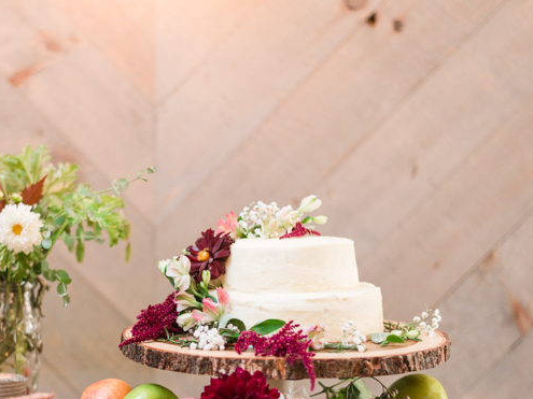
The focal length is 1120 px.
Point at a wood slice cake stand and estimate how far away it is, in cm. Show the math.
Position in the image: (295, 371)
Opposite edges: (124, 355), (447, 358)
Size in pixels = √((447 − 124)² + (358 − 355)²) = 323 px
Actual size ≈ 37.7 cm
Distance from the camera = focal length × actual size / size in pixels = 1120 × 37.7 / 323 = 130.7 cm
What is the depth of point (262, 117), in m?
1.999
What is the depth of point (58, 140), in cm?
199.1
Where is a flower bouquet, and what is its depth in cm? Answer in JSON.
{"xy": [28, 244], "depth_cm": 160.9}
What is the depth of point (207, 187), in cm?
201.3
